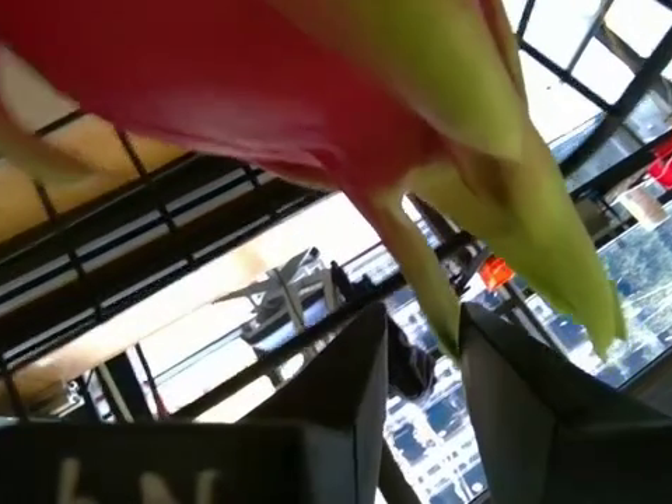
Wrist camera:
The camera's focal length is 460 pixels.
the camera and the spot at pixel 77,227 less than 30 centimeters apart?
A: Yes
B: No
A: Yes
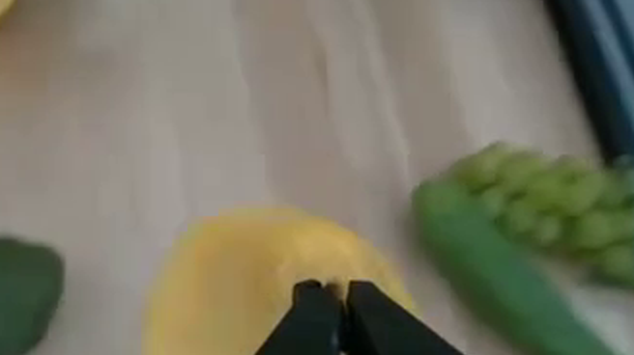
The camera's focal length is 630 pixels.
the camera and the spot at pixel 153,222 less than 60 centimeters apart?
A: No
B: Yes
B: Yes
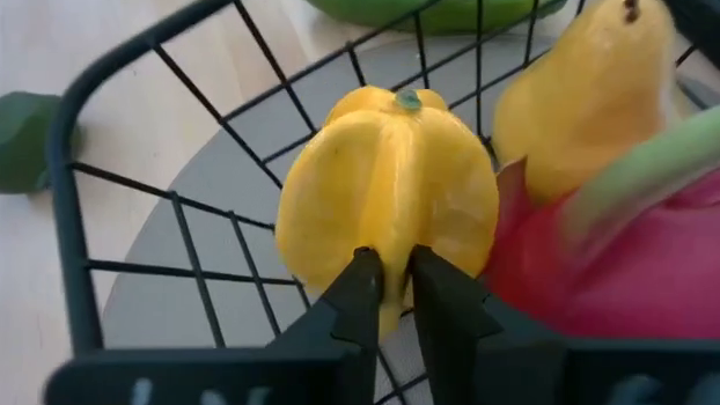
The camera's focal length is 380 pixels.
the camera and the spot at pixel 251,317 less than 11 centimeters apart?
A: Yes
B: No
B: No
